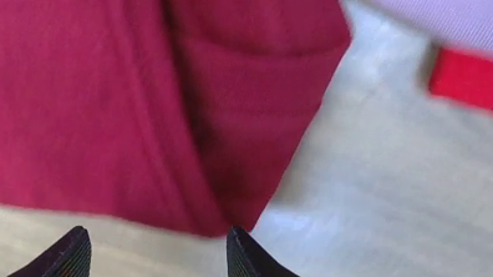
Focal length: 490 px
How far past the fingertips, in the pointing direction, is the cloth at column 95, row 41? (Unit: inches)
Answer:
2.0
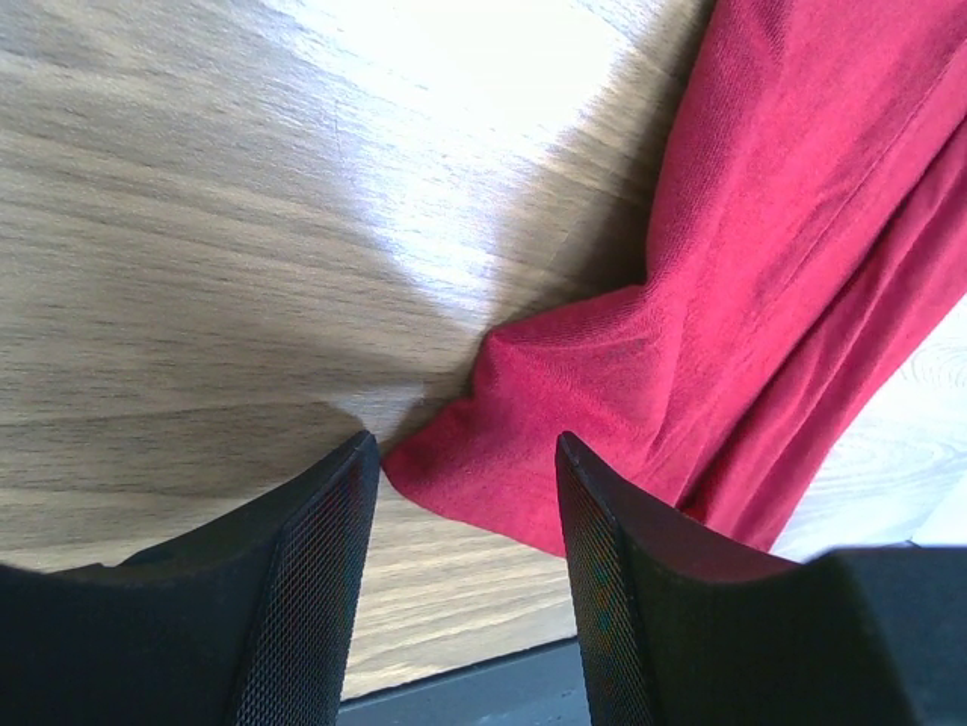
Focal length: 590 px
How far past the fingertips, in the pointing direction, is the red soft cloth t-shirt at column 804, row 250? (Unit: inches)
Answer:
3.3
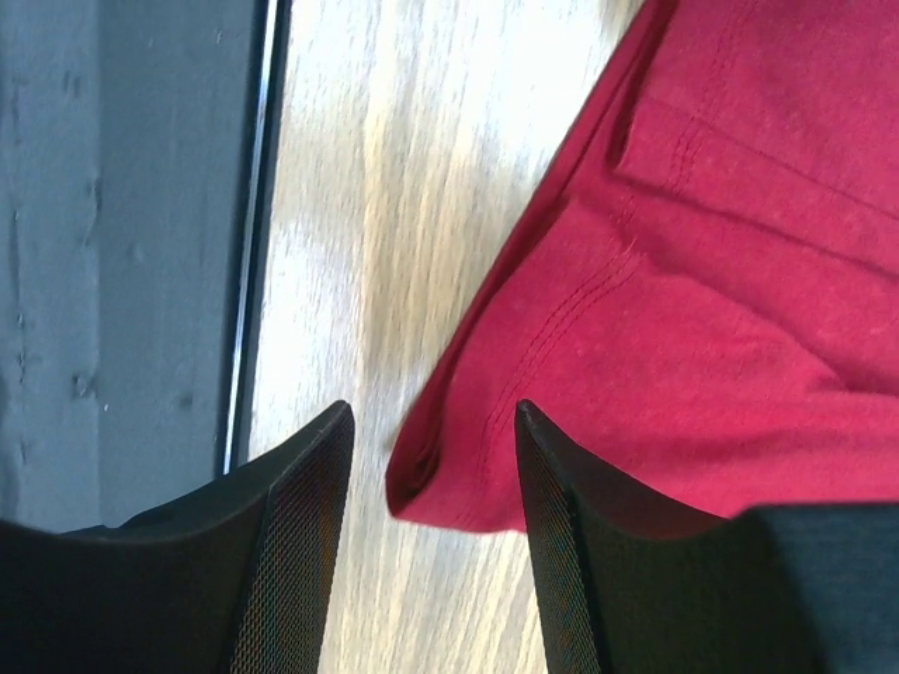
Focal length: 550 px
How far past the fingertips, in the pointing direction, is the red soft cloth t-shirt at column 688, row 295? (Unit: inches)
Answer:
1.7
